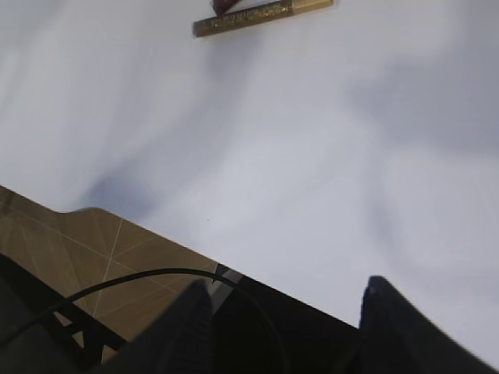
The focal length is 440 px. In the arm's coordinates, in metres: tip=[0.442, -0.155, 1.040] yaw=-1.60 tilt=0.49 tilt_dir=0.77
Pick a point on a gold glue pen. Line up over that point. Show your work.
Gold glue pen: pixel (225, 24)
Where the gripper would land: (386, 202)
Offset right in the picture ≈ -0.141 m
Offset up in the picture ≈ 0.152 m
Picture right, in the arm's axes = (cos(yaw), sin(yaw)) = (cos(-1.60), sin(-1.60)) = (-0.029, -1.000)
Picture up, in the arm's axes = (-sin(yaw), cos(yaw)) = (1.000, -0.029)
Move = offset right * picture right + offset up * picture up = -0.141 * (-0.029, -1.000) + 0.152 * (1.000, -0.029) = (0.156, 0.137) m
Target = tip + move = (0.442, -0.155) + (0.156, 0.137) = (0.598, -0.018) m
Length of the move = sqrt(0.156^2 + 0.137^2) = 0.208 m
Lined up before moving (within 0.02 m)? 0.208 >= 0.02, so no
